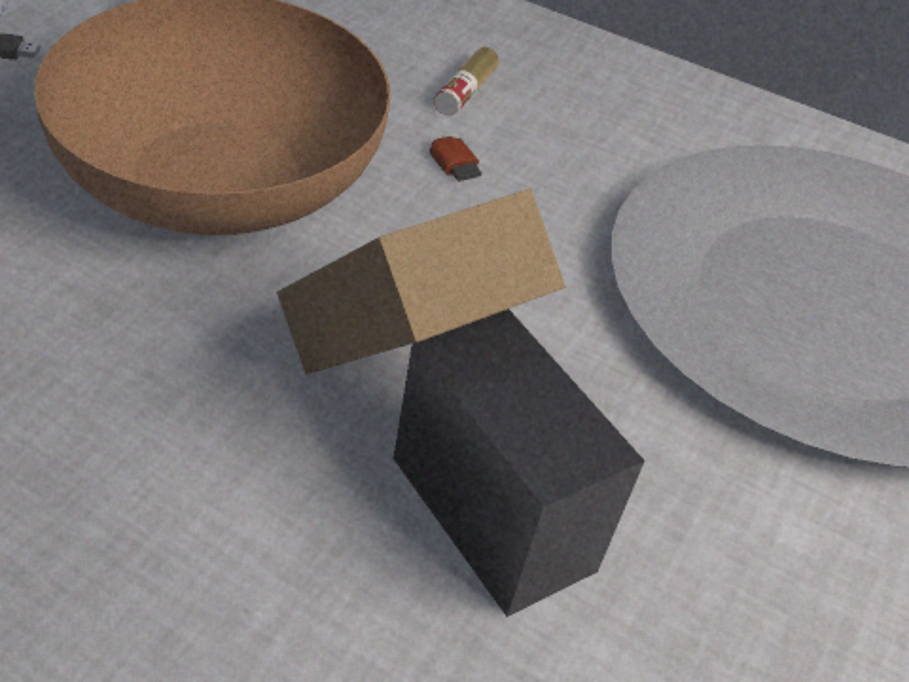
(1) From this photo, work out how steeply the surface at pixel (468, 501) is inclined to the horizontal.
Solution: approximately 90°
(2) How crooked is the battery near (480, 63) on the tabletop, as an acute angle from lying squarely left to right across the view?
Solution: approximately 65°
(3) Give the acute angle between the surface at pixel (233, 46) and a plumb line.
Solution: approximately 34°
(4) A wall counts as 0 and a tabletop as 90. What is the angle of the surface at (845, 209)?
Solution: approximately 73°
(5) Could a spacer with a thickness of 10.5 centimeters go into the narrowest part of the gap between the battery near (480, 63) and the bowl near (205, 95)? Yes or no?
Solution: no
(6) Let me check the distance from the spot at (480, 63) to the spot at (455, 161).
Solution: approximately 10.2 centimeters
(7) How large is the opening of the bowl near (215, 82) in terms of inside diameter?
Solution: approximately 19.5 centimeters
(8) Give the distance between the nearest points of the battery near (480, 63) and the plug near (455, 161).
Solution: approximately 2.9 centimeters
